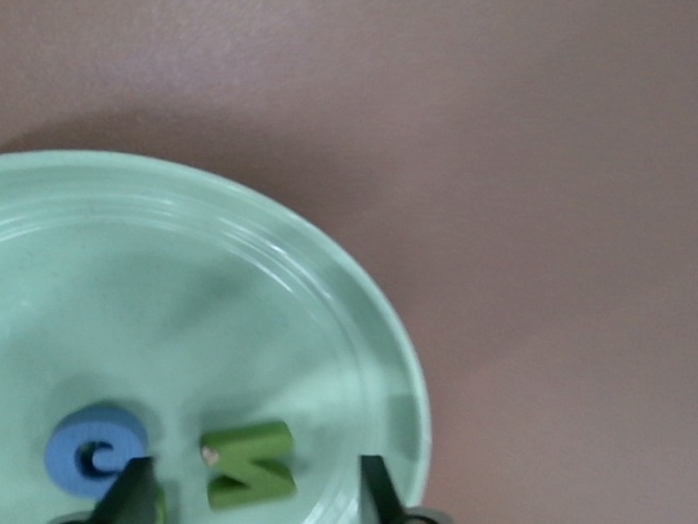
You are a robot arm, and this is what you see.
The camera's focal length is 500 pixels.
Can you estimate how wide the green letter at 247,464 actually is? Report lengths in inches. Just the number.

1.0

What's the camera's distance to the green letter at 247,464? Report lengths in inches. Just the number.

6.7

